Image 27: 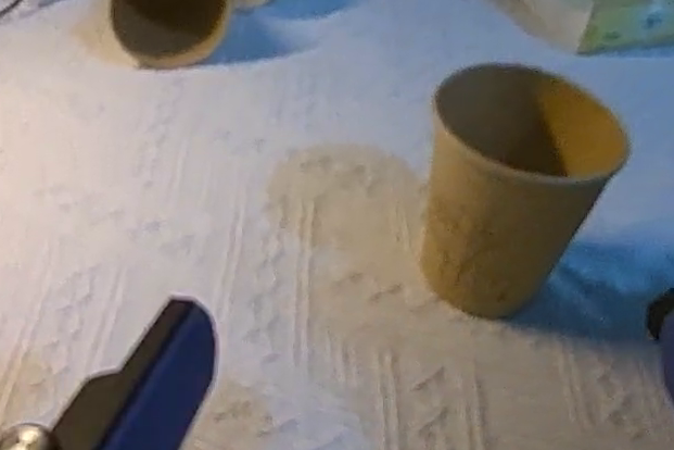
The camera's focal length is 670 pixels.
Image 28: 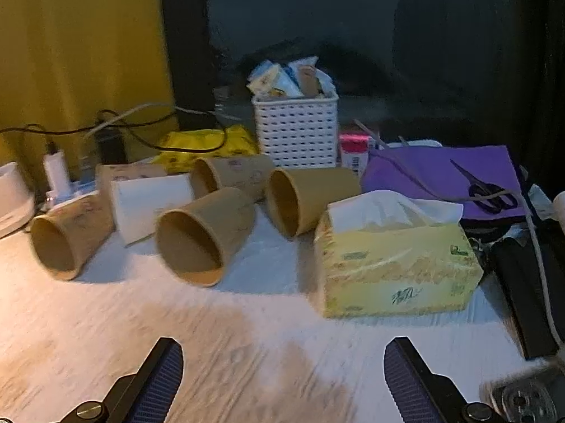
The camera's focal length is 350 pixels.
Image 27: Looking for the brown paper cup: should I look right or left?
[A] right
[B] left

A

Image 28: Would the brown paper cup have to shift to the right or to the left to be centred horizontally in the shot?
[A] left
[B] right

B

